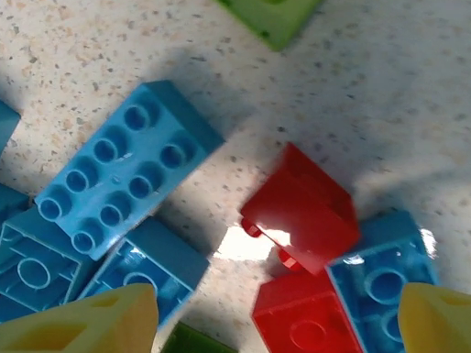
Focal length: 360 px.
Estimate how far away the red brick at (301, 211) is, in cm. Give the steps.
True size ≈ 3.2 cm
Edge pixels: (263, 183), (351, 248)
Size in pixels = √((351 - 263)² + (248 - 183)²) = 109 px
Distance = focal length × true size / size in pixels = 360 × 3.2 / 109 = 10.6 cm
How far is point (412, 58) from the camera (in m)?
0.117
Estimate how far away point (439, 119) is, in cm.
12.1
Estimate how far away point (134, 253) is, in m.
0.132
